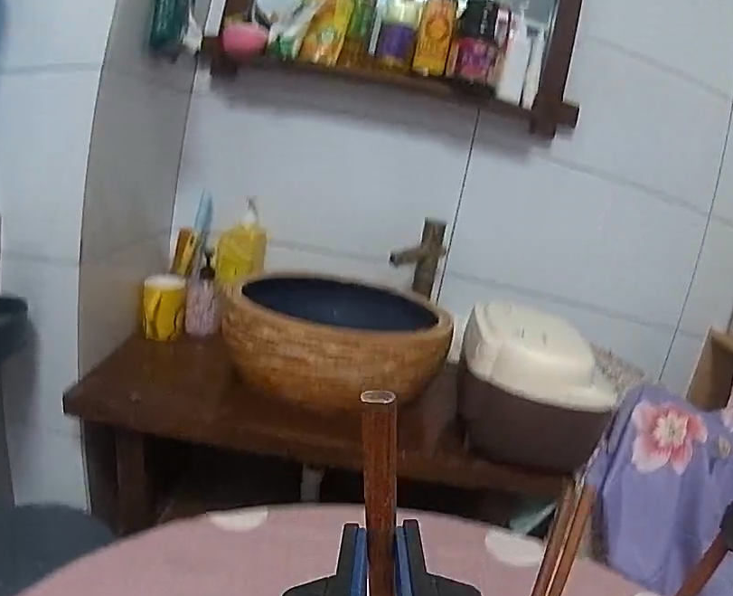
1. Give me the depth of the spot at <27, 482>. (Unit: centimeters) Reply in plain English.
The distance between the lens and the spot at <27, 482> is 85.1 cm.
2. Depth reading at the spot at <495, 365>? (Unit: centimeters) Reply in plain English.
From the lens, the spot at <495, 365> is about 73.4 cm away.
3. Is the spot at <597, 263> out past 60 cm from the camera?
yes
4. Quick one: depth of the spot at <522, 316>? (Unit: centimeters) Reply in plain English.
From where the picture was taken, the spot at <522, 316> is about 88.6 cm away.
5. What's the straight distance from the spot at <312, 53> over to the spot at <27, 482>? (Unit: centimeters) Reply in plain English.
Taking depth into account, the spot at <312, 53> and the spot at <27, 482> are 96.0 cm apart.
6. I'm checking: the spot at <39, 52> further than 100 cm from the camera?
no
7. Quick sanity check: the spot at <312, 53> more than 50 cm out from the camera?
yes
